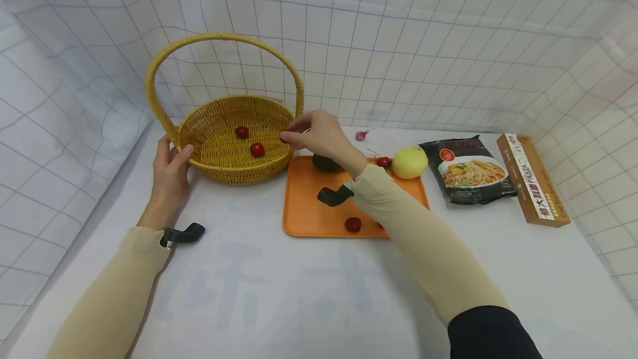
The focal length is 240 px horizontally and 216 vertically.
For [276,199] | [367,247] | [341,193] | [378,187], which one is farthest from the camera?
[276,199]

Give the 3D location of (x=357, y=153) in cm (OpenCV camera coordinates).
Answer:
(4.2, -4.4, 36.1)

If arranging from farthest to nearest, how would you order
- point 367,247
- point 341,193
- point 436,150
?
1. point 436,150
2. point 367,247
3. point 341,193

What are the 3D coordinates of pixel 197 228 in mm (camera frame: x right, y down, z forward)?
(-238, 98, 430)

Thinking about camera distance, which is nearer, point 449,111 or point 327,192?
point 327,192

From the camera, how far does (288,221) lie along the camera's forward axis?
1.534 feet

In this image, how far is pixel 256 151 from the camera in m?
0.55

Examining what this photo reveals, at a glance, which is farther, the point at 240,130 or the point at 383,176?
the point at 240,130

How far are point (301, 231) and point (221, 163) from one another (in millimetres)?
255

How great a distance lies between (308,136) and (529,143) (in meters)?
0.60

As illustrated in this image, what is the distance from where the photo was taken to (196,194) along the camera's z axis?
1.628 ft

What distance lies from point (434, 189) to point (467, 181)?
7.0cm

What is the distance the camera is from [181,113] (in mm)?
606

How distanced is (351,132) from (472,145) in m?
0.30

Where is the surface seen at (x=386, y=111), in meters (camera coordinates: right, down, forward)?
(0.148, -0.197, 0.619)

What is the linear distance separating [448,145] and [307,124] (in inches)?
13.72

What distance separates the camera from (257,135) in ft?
1.96

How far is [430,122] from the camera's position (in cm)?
65.6

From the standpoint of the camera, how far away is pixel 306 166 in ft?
1.78

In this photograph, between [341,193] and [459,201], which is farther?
[459,201]

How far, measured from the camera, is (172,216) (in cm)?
43.8

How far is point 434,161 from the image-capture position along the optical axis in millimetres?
572

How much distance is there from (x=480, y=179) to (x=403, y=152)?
18.2cm
